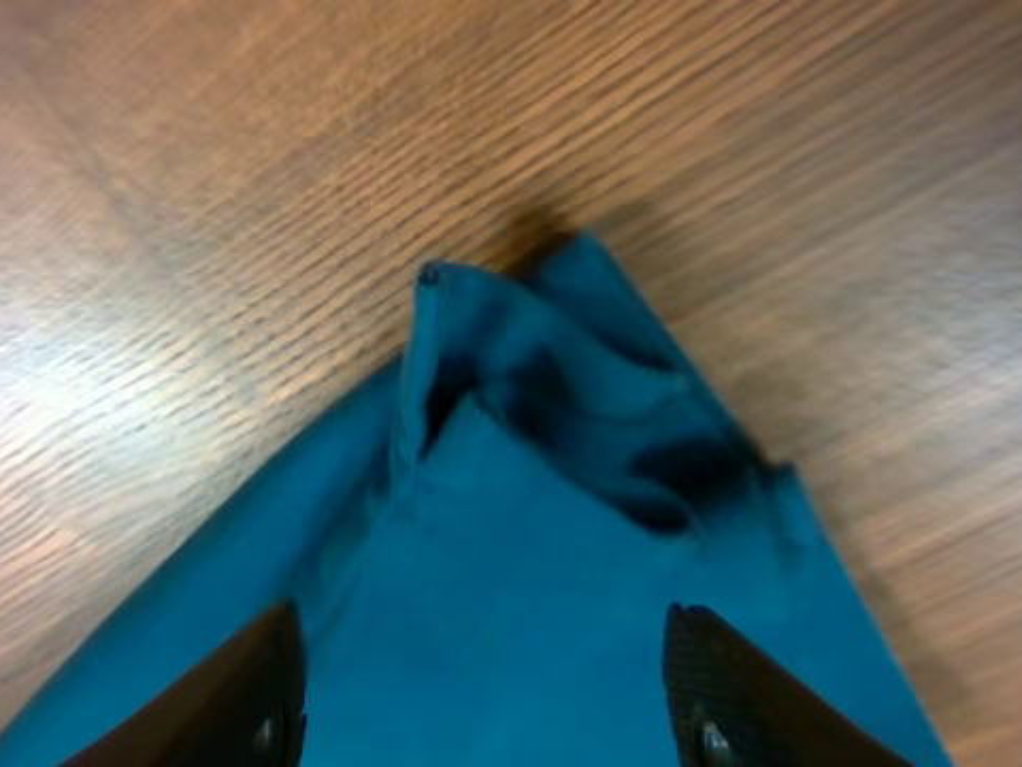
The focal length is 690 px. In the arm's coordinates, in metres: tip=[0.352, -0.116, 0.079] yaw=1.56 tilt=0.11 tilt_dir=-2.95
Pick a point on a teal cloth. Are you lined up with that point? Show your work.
Teal cloth: pixel (529, 493)
Going straight down, the gripper lands at: (508, 427)
Gap right in the image: about 0.006 m
Gap up in the image: about -0.019 m
Image right, in the arm's axes = (cos(yaw), sin(yaw)) = (cos(1.56), sin(1.56)) = (0.011, 1.000)
Image up, in the arm's axes = (-sin(yaw), cos(yaw)) = (-1.000, 0.011)
Move = gap right * image right + gap up * image up = 0.006 * (0.011, 1.000) + (-0.019) * (-1.000, 0.011) = (0.019, 0.006) m
Target = tip + move = (0.352, -0.116) + (0.019, 0.006) = (0.371, -0.110) m
Distance to move = sqrt(0.019^2 + 0.006^2) = 0.01992 m
Lined up (within 0.02 m)? 0.01992 < 0.02, so yes
